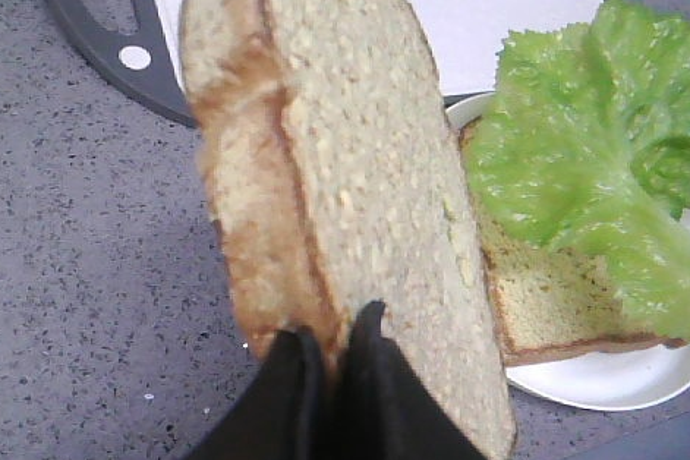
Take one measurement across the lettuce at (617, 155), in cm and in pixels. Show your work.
True size ≈ 13.9 cm
Endpoints: (588, 24), (656, 332)
Size in the image = √((656 - 588)² + (332 - 24)²) = 315 px
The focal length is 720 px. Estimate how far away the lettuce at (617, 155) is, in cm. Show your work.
Depth = focal length × true size / size in the image = 720 × 13.9 / 315 = 31.8 cm
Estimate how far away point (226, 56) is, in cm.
12.6
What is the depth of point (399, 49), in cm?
17.6
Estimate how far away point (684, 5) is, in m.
0.533
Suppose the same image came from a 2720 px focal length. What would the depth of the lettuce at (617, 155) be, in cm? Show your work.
Depth = focal length × true size / size in the image = 2720 × 13.9 / 315 = 120.0 cm
